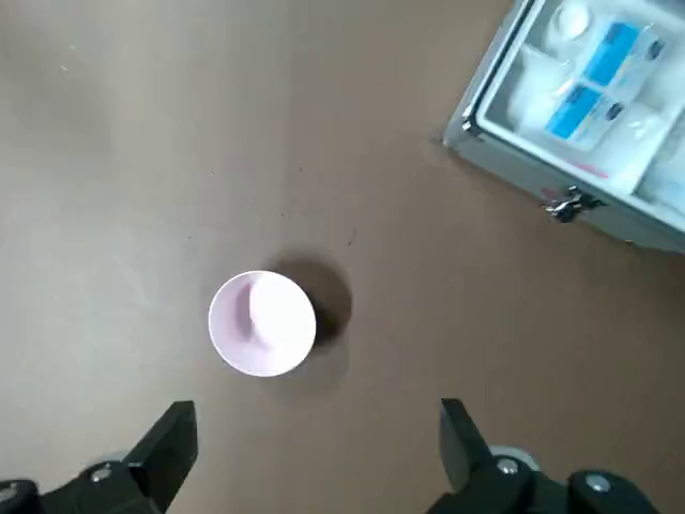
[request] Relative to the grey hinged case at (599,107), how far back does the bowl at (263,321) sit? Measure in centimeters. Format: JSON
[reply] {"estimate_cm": 15.2}
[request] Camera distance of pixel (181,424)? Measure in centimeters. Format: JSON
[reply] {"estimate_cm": 12.5}
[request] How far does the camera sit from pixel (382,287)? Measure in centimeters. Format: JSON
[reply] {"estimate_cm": 48.2}
